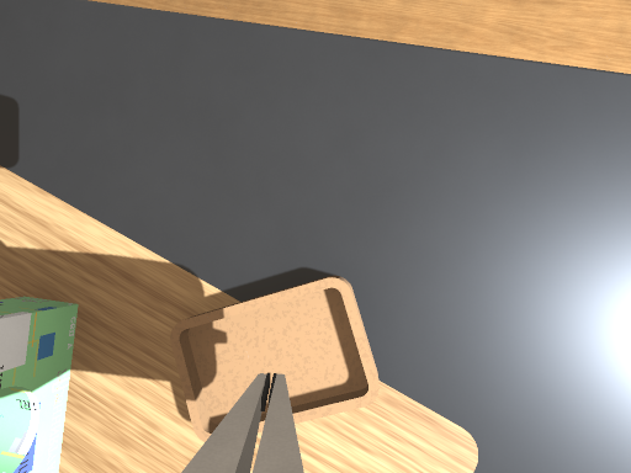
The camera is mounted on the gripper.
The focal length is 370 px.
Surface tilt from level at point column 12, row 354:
90 deg
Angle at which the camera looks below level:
82 deg
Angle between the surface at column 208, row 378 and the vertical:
90 deg
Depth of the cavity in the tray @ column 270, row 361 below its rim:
0.8 cm
